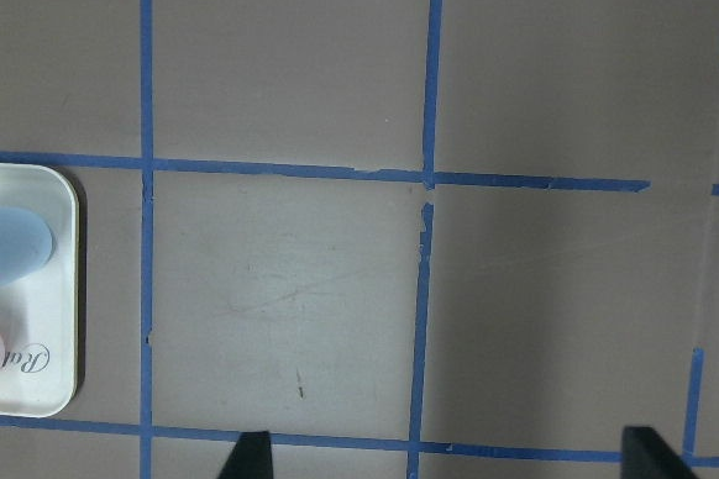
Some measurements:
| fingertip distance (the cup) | 43.9 cm |
